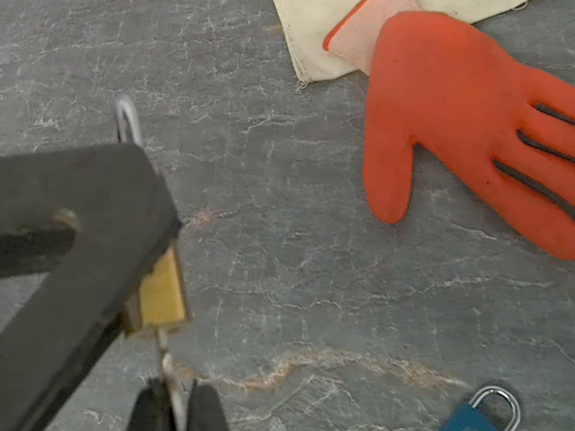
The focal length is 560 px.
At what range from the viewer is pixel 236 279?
1.287 ft

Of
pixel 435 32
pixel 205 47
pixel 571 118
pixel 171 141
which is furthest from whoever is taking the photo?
pixel 205 47

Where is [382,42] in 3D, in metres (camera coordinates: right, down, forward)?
(0.066, -0.117, 0.408)

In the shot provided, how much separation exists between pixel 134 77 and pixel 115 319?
0.444 metres

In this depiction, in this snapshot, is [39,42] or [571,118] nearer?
[571,118]

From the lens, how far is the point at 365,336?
360 millimetres

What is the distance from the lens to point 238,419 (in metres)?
0.358

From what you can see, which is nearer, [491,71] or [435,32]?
[491,71]

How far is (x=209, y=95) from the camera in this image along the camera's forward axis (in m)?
0.462

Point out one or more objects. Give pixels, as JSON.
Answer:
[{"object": "key", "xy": [167, 363]}]

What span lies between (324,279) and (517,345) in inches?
4.10

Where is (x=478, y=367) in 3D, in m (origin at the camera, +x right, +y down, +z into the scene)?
(0.094, 0.070, 0.341)

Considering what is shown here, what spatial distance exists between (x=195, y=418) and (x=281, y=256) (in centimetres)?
30.6

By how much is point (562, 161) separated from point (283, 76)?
0.195 m

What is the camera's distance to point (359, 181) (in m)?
0.399

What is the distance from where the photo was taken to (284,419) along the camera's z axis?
35.3cm

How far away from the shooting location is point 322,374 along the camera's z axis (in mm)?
357

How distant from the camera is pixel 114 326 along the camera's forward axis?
3.50 inches
